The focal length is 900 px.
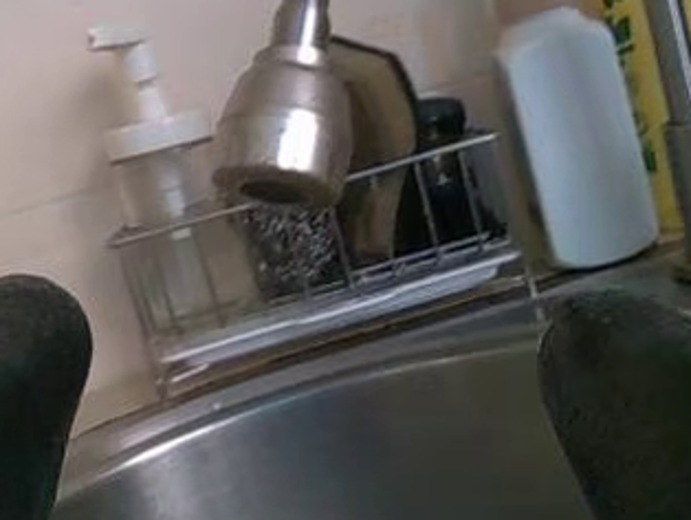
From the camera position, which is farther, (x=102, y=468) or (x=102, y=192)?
(x=102, y=192)

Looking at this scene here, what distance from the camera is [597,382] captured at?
0.314ft

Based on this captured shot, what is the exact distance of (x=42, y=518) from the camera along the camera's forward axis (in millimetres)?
88

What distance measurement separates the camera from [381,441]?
0.43m

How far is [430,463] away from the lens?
0.43 metres

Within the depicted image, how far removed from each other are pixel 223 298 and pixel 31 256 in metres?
0.12

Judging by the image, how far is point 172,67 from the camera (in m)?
0.49

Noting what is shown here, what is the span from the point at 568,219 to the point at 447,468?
14.0 cm

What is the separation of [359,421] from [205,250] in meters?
0.12

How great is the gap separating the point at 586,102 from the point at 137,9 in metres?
0.24

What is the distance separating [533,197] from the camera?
0.47 meters

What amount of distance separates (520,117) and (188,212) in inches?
6.91

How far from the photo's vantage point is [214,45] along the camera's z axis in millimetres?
492

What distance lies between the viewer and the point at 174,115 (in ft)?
1.47

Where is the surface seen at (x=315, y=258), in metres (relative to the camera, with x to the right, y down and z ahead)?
(-0.016, -0.001, 0.456)

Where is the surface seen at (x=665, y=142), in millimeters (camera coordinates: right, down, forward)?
(144, -54, 421)

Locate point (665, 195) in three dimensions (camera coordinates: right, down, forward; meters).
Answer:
(0.161, -0.033, 0.469)

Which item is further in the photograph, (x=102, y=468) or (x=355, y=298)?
(x=355, y=298)

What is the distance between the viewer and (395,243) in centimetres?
45.4

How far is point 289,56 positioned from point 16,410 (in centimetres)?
19.8

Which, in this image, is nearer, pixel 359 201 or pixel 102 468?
pixel 102 468
